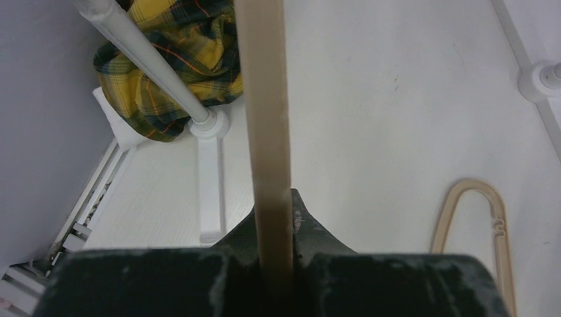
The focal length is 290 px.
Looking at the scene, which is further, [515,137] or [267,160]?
[515,137]

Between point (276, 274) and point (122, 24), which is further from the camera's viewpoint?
point (122, 24)

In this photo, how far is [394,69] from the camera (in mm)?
452

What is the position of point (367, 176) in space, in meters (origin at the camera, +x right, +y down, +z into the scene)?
(0.121, 0.025, 0.419)

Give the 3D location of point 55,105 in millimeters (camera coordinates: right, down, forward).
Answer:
(-310, -73, 383)

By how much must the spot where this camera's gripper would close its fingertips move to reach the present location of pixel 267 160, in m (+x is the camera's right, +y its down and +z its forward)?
(-0.002, -0.018, -0.088)

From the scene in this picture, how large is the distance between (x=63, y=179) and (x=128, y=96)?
204 millimetres

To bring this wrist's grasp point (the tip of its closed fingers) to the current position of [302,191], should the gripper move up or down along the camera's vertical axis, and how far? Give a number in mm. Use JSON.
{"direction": "down", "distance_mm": 28}

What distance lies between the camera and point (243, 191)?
16.68 inches

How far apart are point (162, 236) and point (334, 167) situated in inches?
10.68

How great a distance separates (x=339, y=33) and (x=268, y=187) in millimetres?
469

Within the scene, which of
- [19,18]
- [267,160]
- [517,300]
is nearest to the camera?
[267,160]

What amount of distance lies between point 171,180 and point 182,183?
0.018m

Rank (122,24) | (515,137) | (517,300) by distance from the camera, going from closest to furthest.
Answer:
1. (122,24)
2. (517,300)
3. (515,137)

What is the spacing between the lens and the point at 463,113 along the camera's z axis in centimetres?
43.1

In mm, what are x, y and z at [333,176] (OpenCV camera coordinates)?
(71, 24, 421)

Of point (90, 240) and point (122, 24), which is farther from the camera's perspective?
point (90, 240)

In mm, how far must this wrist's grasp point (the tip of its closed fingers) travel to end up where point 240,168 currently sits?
289

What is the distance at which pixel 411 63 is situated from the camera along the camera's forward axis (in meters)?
0.453

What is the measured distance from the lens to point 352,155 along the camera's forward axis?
42.6cm

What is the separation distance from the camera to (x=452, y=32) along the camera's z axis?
18.12 inches

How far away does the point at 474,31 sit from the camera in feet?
1.505

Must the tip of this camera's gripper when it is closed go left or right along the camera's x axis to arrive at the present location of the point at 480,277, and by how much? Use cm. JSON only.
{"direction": "right", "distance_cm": 2.6}

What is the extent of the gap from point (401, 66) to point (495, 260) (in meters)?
0.311

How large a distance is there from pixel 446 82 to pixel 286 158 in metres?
0.472

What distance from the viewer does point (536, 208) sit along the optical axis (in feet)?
1.304

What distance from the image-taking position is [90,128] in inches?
17.51
